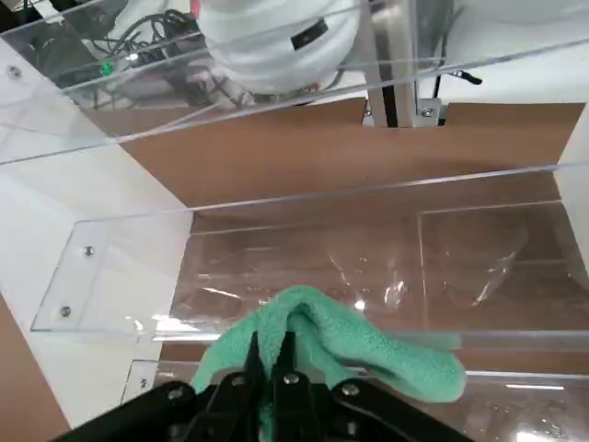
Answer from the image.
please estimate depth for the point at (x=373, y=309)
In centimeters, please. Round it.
28

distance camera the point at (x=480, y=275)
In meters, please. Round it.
0.27

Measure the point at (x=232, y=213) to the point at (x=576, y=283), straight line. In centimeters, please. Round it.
30

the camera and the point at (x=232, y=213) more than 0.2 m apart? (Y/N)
Y.

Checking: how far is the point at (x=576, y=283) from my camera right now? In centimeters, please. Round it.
25

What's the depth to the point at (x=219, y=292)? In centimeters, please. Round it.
33

